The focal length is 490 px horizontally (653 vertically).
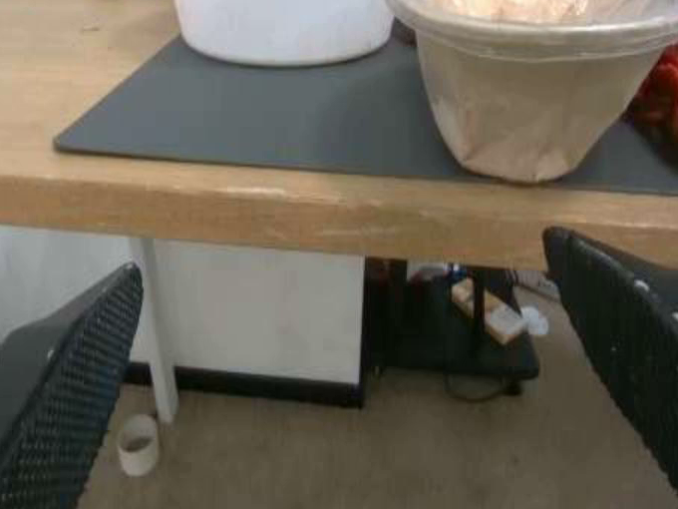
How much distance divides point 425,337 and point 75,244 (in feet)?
2.79

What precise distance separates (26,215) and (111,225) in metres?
0.05

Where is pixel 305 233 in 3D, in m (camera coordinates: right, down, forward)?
(-0.017, -0.008, 0.237)

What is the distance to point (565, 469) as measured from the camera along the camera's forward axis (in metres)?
1.09

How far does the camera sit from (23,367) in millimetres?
79

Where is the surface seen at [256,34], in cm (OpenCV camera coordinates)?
(-6.1, -12.3, 35.2)

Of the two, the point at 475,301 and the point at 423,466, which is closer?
the point at 423,466

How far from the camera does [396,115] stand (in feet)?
1.01

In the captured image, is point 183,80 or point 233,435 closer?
point 183,80

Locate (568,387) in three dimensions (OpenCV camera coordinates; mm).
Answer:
(570, 247, 1270)

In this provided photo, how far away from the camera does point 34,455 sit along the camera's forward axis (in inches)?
2.89

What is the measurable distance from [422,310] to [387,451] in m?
0.34

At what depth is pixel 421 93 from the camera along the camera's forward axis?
339 millimetres

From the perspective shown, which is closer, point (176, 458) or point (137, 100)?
point (137, 100)

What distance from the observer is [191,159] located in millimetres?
254

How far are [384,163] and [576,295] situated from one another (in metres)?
0.15

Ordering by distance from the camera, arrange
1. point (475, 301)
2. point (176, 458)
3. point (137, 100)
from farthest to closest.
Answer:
point (475, 301)
point (176, 458)
point (137, 100)

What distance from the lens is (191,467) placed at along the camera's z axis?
1.03 metres

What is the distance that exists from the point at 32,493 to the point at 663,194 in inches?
10.54

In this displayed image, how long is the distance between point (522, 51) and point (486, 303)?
120.7 centimetres

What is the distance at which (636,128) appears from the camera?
0.30m

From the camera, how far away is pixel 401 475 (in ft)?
3.45

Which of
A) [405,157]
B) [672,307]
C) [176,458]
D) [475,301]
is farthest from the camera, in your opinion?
[475,301]
